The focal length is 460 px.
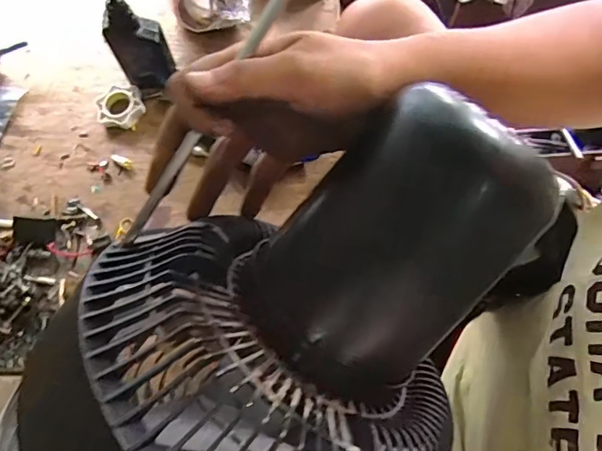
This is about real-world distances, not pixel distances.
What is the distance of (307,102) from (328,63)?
2.2 centimetres

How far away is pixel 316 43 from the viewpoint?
0.739ft

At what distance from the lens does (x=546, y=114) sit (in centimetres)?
32.2

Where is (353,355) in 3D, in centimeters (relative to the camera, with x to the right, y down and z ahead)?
(2.8, 7.0, 24.7)

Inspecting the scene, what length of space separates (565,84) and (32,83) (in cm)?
56.1

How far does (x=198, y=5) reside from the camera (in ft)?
1.848

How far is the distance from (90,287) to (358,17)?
398 mm

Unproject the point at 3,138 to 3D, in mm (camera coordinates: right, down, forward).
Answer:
(-339, -99, 520)

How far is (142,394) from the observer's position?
0.625 feet

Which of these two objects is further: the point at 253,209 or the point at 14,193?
the point at 14,193

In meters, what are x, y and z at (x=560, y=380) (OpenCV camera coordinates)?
(0.147, 0.088, 0.260)

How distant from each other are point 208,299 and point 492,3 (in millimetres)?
753

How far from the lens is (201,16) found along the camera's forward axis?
0.556 metres

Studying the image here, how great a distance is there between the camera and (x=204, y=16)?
55.8 centimetres

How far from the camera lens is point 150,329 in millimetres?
206

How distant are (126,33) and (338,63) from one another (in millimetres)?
341

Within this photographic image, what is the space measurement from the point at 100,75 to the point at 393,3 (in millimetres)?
355

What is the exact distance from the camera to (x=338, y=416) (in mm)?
216

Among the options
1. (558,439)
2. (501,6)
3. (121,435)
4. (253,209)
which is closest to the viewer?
(121,435)

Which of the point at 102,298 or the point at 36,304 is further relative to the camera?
the point at 36,304

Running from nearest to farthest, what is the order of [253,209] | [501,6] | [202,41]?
[253,209], [202,41], [501,6]

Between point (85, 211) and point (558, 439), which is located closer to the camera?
point (558, 439)

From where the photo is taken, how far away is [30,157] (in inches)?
20.15
